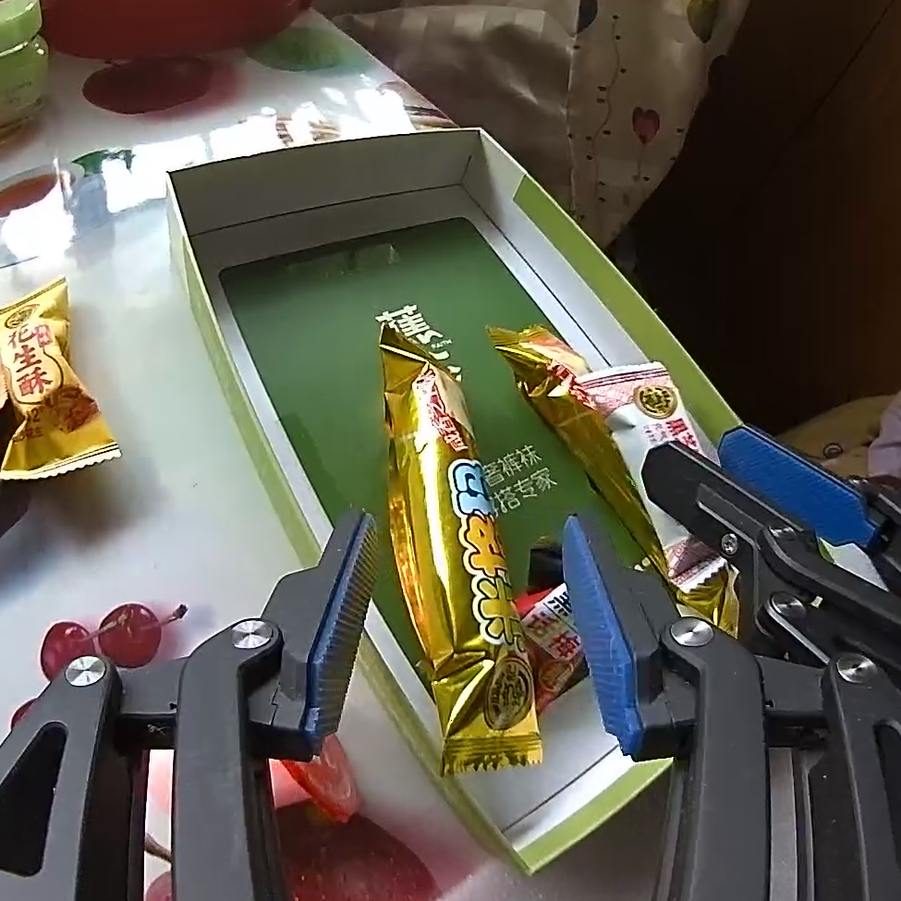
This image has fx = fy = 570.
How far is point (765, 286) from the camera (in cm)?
84.1
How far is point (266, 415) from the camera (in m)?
0.177
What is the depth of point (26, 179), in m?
0.198
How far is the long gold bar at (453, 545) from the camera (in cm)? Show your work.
Real size ~ 2.8 cm
Opposite edges: (394, 559), (500, 535)
Size in pixels = sqrt((500 - 394)**2 + (559 - 535)**2) = 109 px
Depth = focal length * real size / size in pixels = 570 * 2.8 / 109 = 14.6 cm
